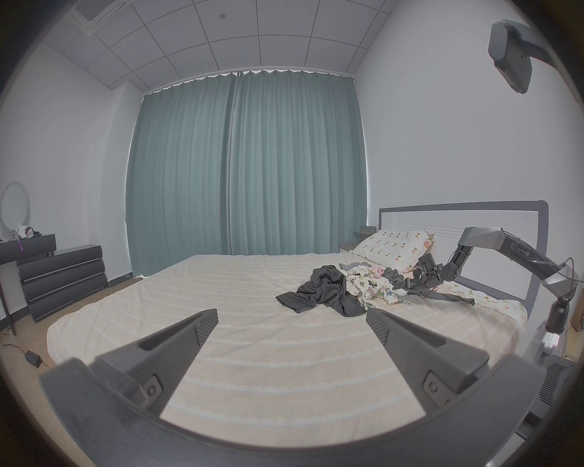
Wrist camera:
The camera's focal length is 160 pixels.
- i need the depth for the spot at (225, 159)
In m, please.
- ~1.68 m
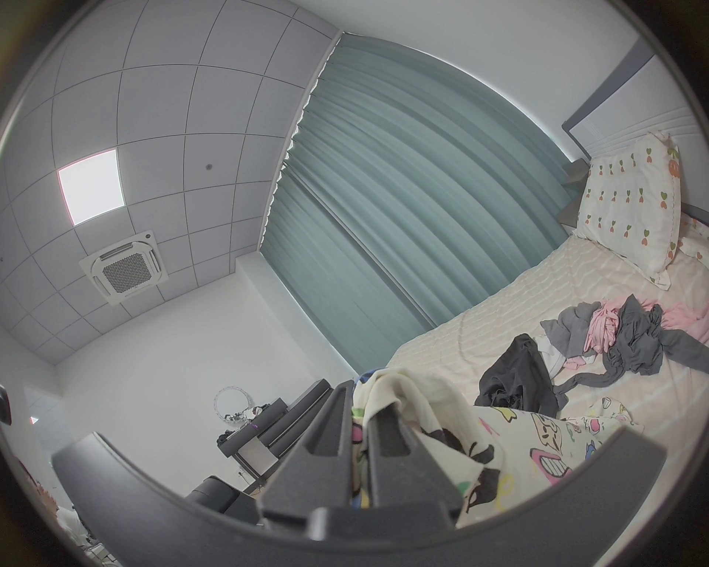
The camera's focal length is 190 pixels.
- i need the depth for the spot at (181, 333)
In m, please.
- ~2.20 m
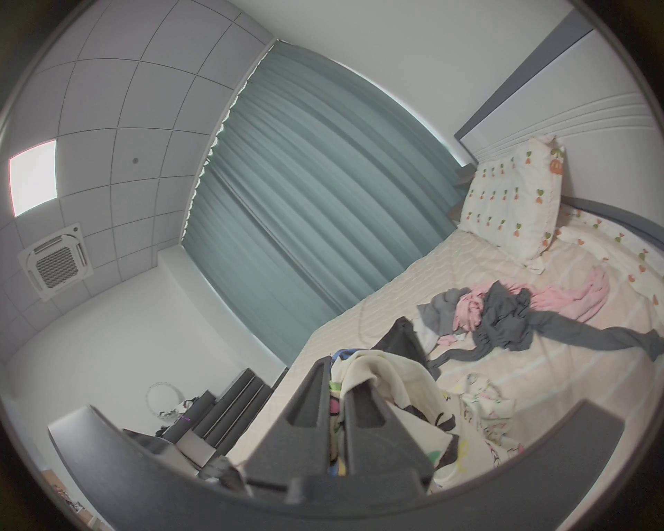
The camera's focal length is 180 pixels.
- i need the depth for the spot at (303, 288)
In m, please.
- ~1.98 m
